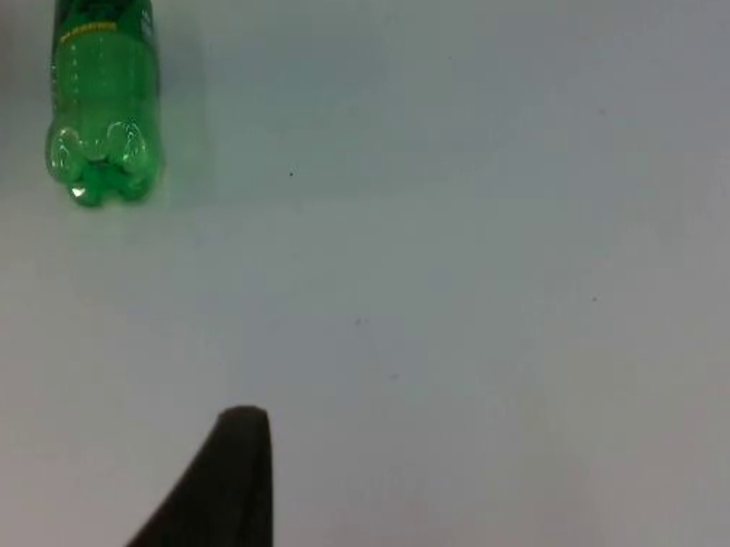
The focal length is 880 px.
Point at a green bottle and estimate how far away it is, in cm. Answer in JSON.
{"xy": [103, 151], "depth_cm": 48.8}
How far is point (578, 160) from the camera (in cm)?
52.6
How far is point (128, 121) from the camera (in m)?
0.497
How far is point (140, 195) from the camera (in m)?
0.517
